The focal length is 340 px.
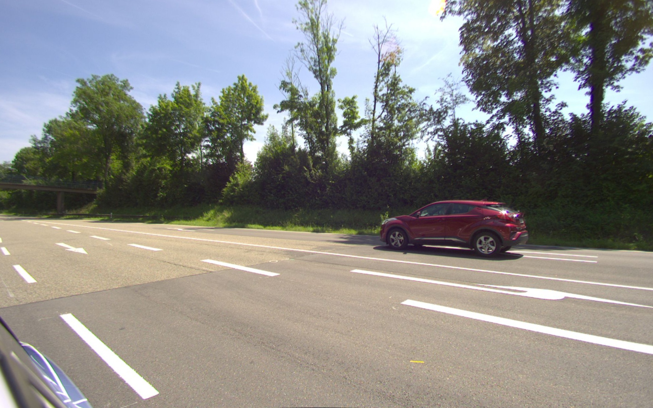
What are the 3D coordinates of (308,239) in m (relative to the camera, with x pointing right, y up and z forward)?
(-0.56, -1.57, 15.10)

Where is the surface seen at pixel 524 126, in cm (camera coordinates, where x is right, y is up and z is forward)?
(1125, 411, 1883)

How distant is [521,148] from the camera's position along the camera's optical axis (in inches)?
738

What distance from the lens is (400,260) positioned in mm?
8800

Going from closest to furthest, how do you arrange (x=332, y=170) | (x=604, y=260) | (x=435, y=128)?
(x=604, y=260), (x=435, y=128), (x=332, y=170)

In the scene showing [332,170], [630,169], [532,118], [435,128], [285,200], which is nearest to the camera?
[630,169]

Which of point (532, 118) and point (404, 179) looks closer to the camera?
point (532, 118)

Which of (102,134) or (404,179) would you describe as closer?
(404,179)

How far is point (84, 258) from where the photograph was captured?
9.94 meters

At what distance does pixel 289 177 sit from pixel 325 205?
4362mm

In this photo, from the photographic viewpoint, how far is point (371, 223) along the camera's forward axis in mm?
20988

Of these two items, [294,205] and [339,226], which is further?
[294,205]

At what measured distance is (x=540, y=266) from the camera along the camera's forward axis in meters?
7.66

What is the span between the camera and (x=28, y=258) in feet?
32.6

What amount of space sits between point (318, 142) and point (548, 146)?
15.9 meters

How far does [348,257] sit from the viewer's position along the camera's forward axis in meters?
9.23

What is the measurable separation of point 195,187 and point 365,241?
28335 millimetres

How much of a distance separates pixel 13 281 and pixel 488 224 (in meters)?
10.9

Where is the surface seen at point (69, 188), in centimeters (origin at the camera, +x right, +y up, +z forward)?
(-5016, 281, 6755)

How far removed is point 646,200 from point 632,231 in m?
1.72

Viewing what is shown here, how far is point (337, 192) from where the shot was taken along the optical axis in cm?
2461

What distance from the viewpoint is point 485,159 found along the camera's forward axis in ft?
61.6

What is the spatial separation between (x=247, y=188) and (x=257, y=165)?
9.99 ft
